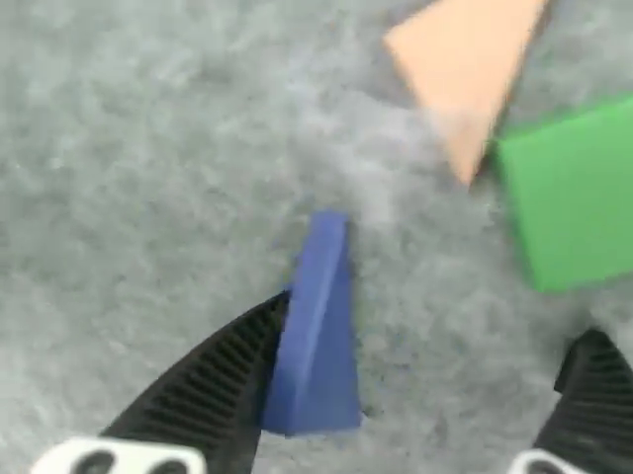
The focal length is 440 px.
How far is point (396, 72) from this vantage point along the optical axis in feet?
0.30

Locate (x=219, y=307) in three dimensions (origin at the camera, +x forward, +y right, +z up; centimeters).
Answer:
(12.0, -2.9, -1.9)

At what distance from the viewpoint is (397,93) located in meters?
0.09

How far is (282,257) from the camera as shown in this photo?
0.11m

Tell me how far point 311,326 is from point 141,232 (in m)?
0.05

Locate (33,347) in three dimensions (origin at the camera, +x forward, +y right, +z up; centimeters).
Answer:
(13.1, -8.5, -3.2)

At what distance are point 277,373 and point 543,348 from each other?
6.9 cm

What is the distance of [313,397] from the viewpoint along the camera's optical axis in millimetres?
101

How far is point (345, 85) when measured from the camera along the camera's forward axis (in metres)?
0.09

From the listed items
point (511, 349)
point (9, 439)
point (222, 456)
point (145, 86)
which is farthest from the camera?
point (9, 439)

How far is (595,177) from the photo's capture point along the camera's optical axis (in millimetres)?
89

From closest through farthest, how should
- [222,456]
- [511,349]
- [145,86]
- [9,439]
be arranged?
[222,456] → [145,86] → [511,349] → [9,439]

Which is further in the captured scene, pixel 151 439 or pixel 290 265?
pixel 290 265

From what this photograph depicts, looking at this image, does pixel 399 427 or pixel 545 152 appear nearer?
pixel 545 152

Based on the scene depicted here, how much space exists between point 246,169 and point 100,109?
0.04 meters

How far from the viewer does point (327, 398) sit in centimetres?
10.6

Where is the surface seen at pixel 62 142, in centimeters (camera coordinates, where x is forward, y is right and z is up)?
(10.4, -6.1, 2.2)

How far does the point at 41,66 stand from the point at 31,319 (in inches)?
2.77

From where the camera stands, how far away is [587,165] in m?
0.09

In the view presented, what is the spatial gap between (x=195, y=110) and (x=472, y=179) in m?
0.06

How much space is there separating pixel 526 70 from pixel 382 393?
9.0 centimetres

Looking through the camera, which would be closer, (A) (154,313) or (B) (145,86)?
(B) (145,86)

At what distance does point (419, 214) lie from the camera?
104 mm
